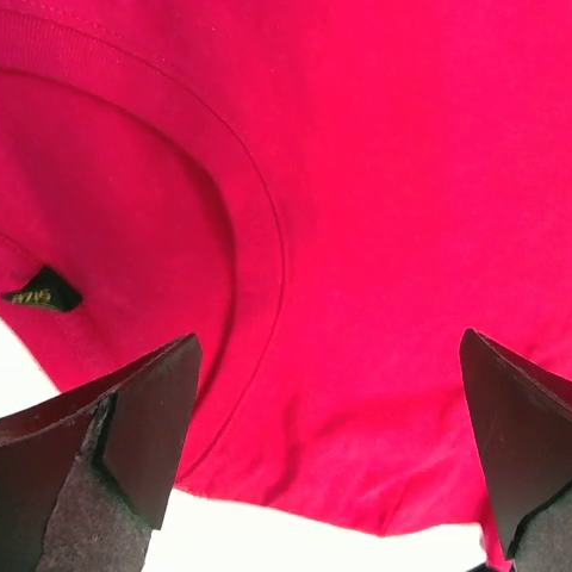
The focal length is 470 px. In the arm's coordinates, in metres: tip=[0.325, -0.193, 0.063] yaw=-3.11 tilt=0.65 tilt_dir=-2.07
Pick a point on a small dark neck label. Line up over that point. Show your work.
Small dark neck label: pixel (42, 288)
Spot straight below the gripper: (285, 295)
Gap right in the picture ≈ -0.087 m
Gap up in the picture ≈ 0.015 m
Picture right, in the arm's axes = (cos(yaw), sin(yaw)) = (cos(-3.11), sin(-3.11)) = (-1.000, -0.032)
Picture up, in the arm's axes = (-sin(yaw), cos(yaw)) = (0.032, -1.000)
Move = gap right × picture right + gap up × picture up = -0.087 × (-1.000, -0.032) + 0.015 × (0.032, -1.000) = (0.087, -0.012) m
Goal = tip + move = (0.325, -0.193) + (0.087, -0.012) = (0.412, -0.205) m
Distance to move = √(0.087² + (-0.012)²) = 0.088 m
Lined up before the move (within 0.02 m)? 0.088 ≥ 0.02, so no
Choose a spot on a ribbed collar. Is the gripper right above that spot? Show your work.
Ribbed collar: pixel (261, 237)
Spot straight below the gripper: (285, 295)
Gap right in the picture ≈ -0.009 m
Gap up in the picture ≈ 0.025 m
Picture right, in the arm's axes = (cos(yaw), sin(yaw)) = (cos(-3.11), sin(-3.11)) = (-1.000, -0.032)
Picture up, in the arm's axes = (-sin(yaw), cos(yaw)) = (0.032, -1.000)
Move = gap right × picture right + gap up × picture up = -0.009 × (-1.000, -0.032) + 0.025 × (0.032, -1.000) = (0.010, -0.025) m
Goal = tip + move = (0.325, -0.193) + (0.010, -0.025) = (0.335, -0.218) m
Distance to move = √(0.010² + (-0.025)²) = 0.027 m
Lined up (within 0.02 m)? 0.027 ≥ 0.02, so no
